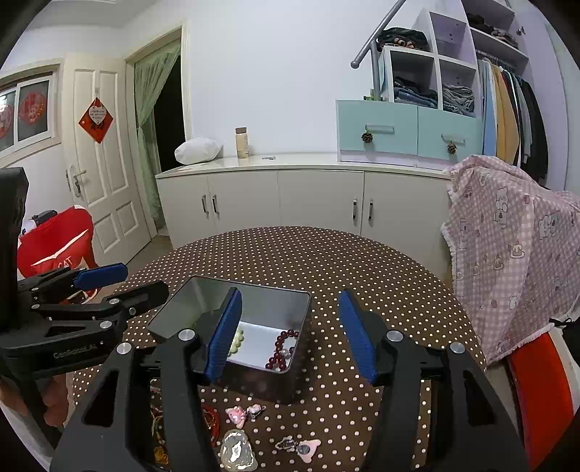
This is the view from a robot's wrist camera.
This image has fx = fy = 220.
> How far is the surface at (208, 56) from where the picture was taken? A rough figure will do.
It's about 1155 millimeters away.
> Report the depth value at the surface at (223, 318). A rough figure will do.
87 millimeters, roughly.
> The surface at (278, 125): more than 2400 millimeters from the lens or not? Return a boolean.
False
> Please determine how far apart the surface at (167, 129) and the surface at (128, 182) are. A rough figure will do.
Estimated: 676 millimeters.
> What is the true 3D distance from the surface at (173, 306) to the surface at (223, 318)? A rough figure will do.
They're about 162 millimeters apart.
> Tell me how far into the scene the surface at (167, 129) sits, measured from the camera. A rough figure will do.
Looks like 1886 millimeters.
